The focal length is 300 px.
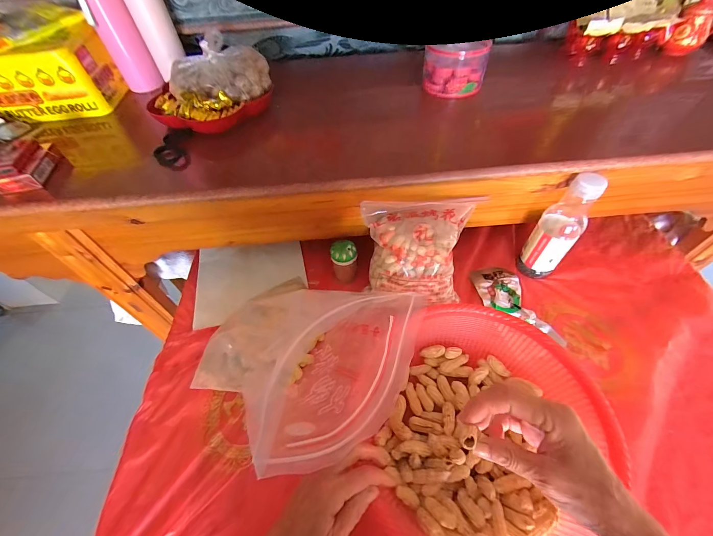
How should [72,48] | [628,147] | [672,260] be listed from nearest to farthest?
1. [72,48]
2. [672,260]
3. [628,147]

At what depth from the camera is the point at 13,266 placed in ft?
1.99

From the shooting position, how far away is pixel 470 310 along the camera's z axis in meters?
0.41

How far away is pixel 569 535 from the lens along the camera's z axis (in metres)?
0.31

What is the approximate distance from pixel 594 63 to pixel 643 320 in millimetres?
529

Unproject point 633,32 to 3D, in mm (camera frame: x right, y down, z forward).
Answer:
(528, -448, 578)

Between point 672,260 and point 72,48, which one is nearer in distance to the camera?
point 72,48

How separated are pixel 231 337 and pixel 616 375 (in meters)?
0.57

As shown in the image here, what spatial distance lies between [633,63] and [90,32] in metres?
1.06

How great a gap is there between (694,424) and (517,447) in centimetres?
37.6

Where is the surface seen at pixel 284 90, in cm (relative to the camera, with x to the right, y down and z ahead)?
(-18.7, -45.9, 78.5)

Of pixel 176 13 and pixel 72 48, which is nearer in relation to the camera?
pixel 72 48

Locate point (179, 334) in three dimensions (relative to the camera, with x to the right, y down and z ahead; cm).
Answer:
(-30.3, 11.4, 51.9)

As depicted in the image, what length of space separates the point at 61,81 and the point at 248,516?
72.8 centimetres

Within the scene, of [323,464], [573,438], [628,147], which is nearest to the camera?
[573,438]

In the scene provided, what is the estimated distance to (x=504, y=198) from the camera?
482mm

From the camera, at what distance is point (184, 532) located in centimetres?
36.7

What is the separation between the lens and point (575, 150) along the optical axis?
1035 millimetres

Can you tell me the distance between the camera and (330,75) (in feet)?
2.64

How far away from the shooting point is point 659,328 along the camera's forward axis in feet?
1.58

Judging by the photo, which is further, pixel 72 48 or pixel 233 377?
pixel 72 48

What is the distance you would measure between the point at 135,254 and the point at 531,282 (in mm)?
753

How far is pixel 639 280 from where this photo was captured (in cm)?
54.1
